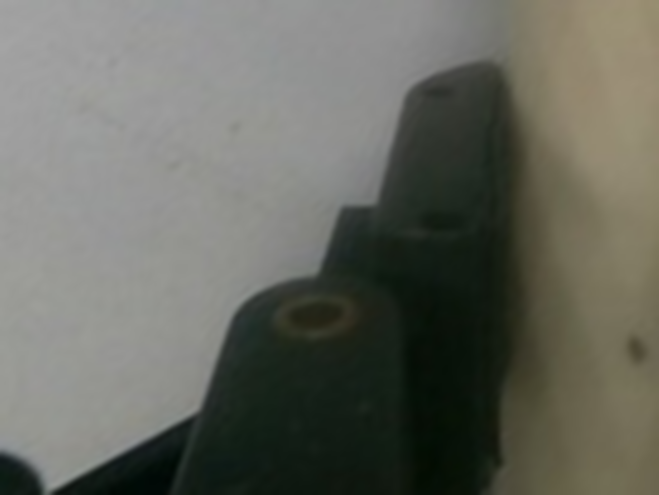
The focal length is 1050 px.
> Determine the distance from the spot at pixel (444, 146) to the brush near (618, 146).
Approx. 0.6 in.
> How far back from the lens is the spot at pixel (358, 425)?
Approx. 2.5 in.
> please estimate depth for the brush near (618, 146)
Approx. 3.3 in.
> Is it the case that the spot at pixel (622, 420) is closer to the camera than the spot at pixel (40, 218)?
Yes.
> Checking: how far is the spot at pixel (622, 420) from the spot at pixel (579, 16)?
Approx. 1.3 in.
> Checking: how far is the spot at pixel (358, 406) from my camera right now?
Approx. 2.6 in.
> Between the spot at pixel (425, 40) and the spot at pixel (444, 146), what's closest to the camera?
The spot at pixel (444, 146).
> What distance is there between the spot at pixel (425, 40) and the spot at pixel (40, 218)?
Approx. 1.8 in.
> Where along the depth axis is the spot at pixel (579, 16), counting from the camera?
Approx. 3.3 in.
